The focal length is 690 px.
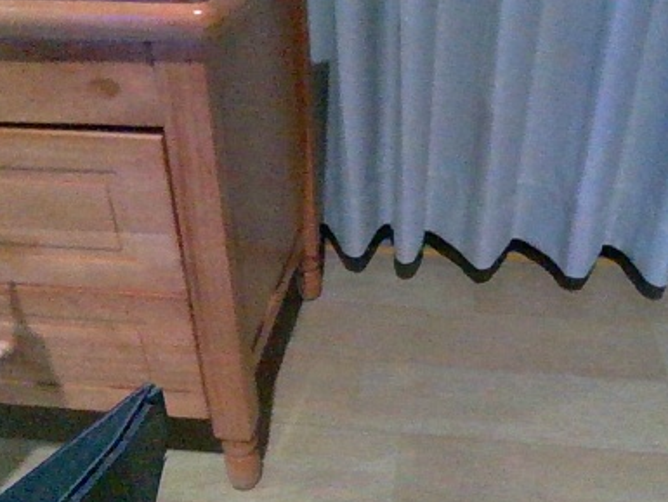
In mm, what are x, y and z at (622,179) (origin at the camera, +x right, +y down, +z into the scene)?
(432, -107, 1006)

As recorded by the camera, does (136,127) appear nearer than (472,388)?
Yes

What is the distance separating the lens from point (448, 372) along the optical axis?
911mm

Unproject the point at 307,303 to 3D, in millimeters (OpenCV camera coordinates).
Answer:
(-38, 79, 1058)

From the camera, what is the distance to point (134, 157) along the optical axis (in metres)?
0.561

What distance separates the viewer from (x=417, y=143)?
100.1cm

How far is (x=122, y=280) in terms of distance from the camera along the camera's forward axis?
627 mm

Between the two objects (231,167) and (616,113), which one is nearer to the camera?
(231,167)

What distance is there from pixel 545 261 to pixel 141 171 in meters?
0.766

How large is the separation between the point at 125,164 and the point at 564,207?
0.695 m

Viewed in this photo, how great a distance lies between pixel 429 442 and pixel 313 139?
0.417 meters

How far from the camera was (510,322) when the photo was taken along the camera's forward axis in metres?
0.999

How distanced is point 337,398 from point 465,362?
184mm

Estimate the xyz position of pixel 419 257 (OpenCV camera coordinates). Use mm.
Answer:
(143, 12, 1155)

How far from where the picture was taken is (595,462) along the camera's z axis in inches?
30.13

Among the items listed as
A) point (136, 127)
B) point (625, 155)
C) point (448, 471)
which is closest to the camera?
point (136, 127)

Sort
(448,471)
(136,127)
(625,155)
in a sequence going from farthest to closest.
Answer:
(625,155), (448,471), (136,127)

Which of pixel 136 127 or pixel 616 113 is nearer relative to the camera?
pixel 136 127

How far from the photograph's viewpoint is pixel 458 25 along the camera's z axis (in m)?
0.916

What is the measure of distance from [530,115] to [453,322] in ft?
1.043

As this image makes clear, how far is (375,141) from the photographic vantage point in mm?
1049

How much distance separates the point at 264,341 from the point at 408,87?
42.1cm

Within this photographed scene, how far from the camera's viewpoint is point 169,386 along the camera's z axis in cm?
69.1
